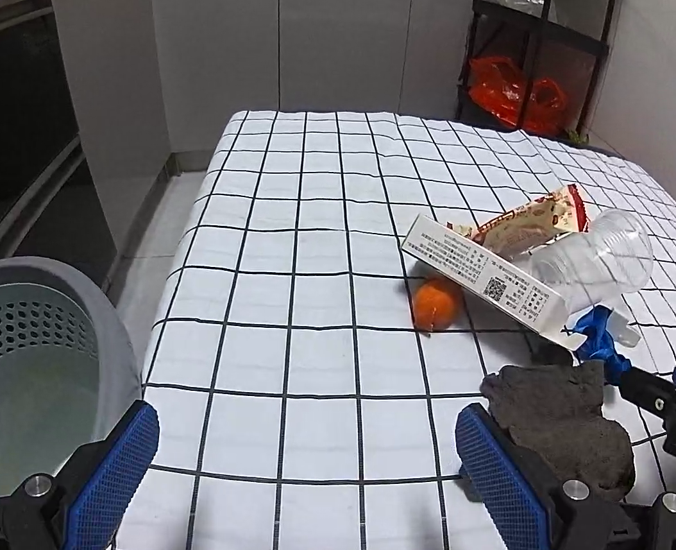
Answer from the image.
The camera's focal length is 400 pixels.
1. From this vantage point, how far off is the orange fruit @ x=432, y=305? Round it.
0.23 m
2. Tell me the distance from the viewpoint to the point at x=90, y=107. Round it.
0.60 m
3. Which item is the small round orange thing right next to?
It is next to the white box with printed text on it.
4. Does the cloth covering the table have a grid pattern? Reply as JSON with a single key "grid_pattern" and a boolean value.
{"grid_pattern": true}
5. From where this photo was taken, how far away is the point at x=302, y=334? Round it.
0.23 m
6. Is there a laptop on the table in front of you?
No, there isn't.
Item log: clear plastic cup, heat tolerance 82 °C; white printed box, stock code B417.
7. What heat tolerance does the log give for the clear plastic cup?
The log gives the clear plastic cup a heat tolerance of 82 °C.
